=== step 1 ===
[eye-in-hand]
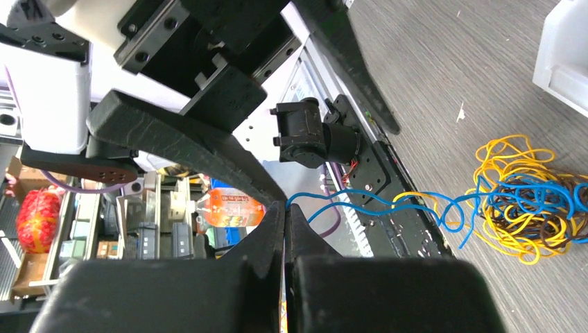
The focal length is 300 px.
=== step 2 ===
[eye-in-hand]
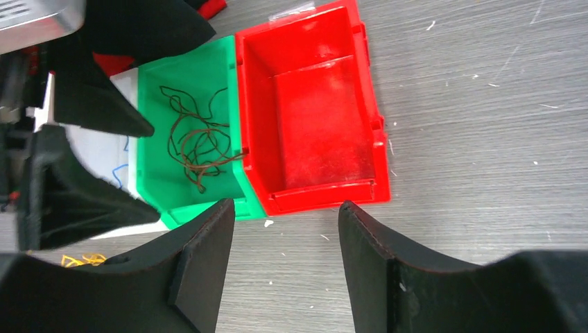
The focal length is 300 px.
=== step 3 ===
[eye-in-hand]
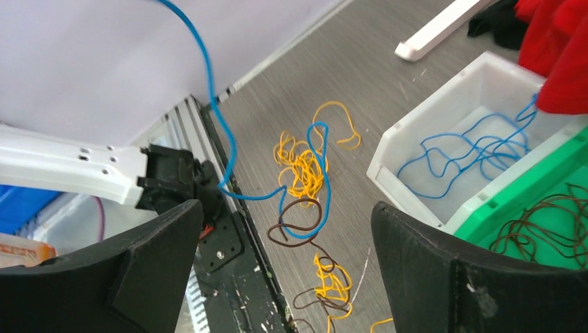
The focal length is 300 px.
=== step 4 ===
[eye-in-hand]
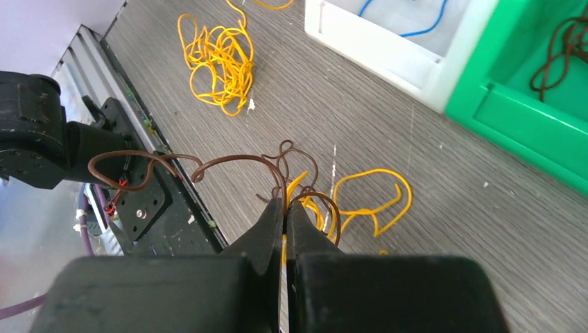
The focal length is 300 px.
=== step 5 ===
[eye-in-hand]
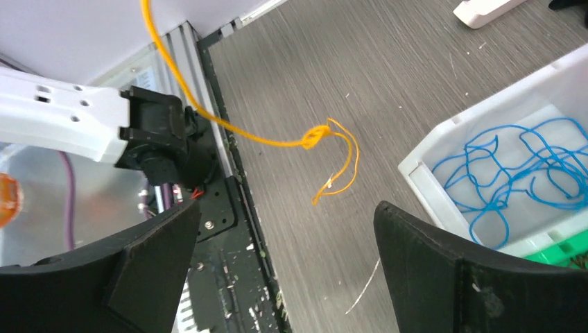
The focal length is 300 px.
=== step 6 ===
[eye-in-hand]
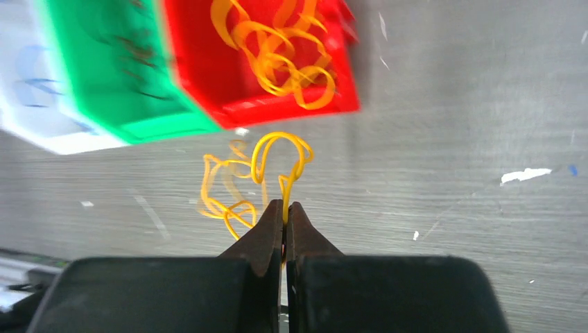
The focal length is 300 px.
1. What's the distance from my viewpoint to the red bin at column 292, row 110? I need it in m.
0.229
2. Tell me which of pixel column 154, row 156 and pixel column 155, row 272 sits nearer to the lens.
pixel column 155, row 272
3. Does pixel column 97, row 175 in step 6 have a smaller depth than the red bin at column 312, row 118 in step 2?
no
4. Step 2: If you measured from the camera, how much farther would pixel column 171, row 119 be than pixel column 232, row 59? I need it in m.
0.067
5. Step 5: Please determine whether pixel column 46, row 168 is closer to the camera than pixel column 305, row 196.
no
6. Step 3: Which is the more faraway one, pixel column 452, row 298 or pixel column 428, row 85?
pixel column 428, row 85
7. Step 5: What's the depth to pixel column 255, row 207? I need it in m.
0.390
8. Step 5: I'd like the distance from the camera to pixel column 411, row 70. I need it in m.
0.375
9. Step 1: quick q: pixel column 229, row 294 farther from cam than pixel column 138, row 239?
no
